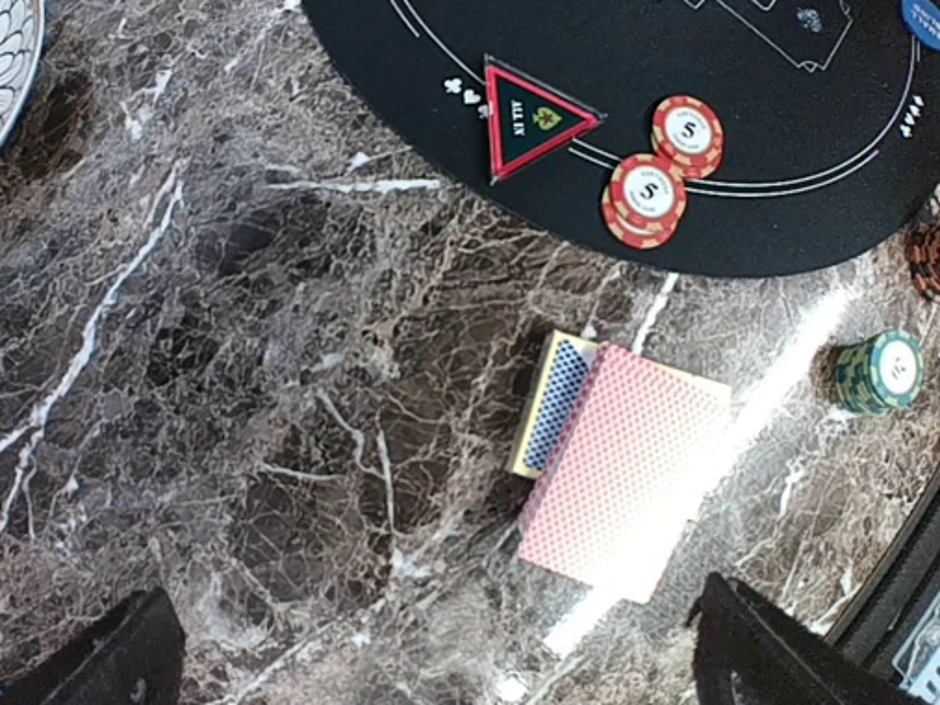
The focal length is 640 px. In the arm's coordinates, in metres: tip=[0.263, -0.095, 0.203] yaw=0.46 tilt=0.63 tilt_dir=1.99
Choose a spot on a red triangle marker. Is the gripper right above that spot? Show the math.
Red triangle marker: pixel (533, 119)
Spot straight below the gripper: (425, 501)
Error right in the image ≈ 0.057 m
Error up in the image ≈ 0.182 m
Image right, in the arm's axes = (cos(yaw), sin(yaw)) = (cos(0.46), sin(0.46)) = (0.896, 0.444)
Image up, in the arm's axes = (-sin(yaw), cos(yaw)) = (-0.444, 0.896)
Move = error right × image right + error up × image up = 0.057 × (0.896, 0.444) + 0.182 × (-0.444, 0.896) = (-0.030, 0.188) m
Goal = tip + move = (0.263, -0.095) + (-0.030, 0.188) = (0.233, 0.093) m
Length of the move = √((-0.030)² + 0.188²) = 0.190 m
Lined up (within 0.02 m)? 0.190 ≥ 0.02, so no
